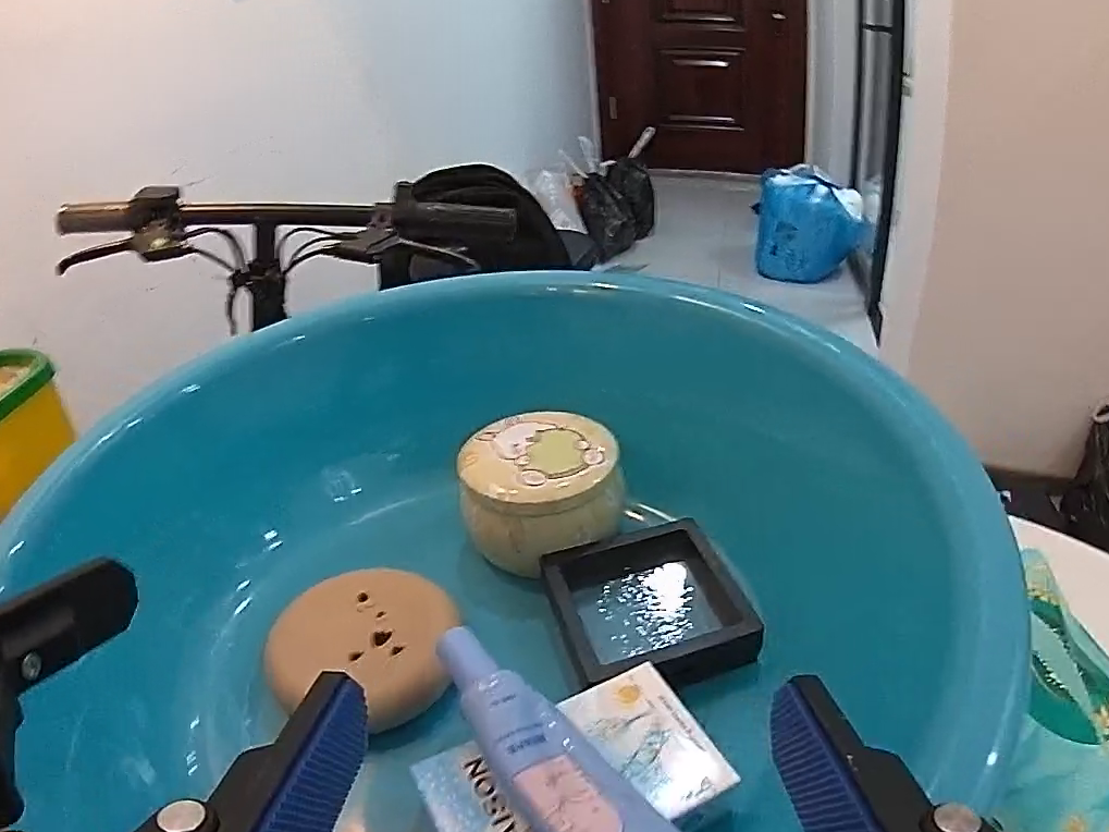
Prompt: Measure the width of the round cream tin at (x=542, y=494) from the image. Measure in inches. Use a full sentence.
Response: The breadth of the round cream tin at (x=542, y=494) is about 2.7 inches.

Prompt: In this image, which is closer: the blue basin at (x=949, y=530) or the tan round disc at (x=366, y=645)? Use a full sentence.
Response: Measured from the camera, the closer of the blue basin at (x=949, y=530) and the tan round disc at (x=366, y=645) is the blue basin.

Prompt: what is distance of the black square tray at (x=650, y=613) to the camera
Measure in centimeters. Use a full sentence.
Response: The black square tray at (x=650, y=613) appears at a camera distance of 24.4 centimeters.

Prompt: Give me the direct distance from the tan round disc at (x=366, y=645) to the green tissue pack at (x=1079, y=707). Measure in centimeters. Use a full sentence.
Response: The direct distance between the tan round disc at (x=366, y=645) and the green tissue pack at (x=1079, y=707) works out to 25.5 centimeters.

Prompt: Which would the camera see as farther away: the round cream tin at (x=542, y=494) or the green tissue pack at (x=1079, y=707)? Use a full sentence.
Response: Between the green tissue pack at (x=1079, y=707) and the round cream tin at (x=542, y=494), the one that lies farther from the camera is the round cream tin.

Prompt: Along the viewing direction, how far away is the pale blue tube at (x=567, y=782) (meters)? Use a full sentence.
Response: Relative to the camera, the pale blue tube at (x=567, y=782) sits at a depth of 0.175 meters.

